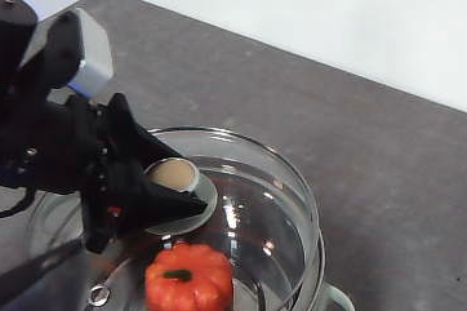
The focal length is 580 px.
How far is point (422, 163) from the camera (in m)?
0.778
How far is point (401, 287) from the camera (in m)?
0.635
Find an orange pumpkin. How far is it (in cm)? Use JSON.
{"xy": [188, 283], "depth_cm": 50.3}
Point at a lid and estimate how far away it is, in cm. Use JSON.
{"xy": [261, 225], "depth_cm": 57.3}
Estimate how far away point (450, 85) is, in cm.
85.9
